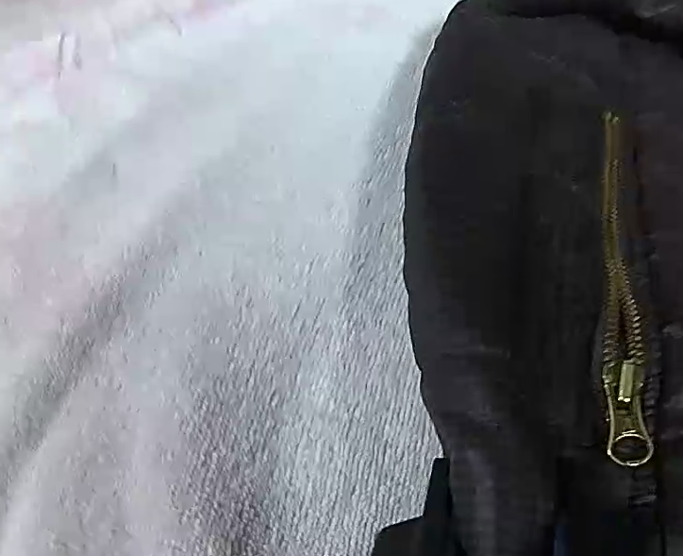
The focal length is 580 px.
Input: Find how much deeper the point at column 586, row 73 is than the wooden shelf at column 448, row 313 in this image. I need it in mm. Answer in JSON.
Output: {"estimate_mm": null}
Input: Estimate the camera's range to the brass pocket zip. I need it in mm. Answer in JSON.
Output: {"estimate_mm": 150}
Input: I'm wondering how far the point at column 27, row 294 is from the point at column 294, row 69. I need it in mm. Answer in JSON.
Output: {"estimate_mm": 138}
Input: From the camera, how far is the white-pink fleece blanket at column 70, row 246 (mm)? Answer in JSON.
Output: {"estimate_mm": 175}
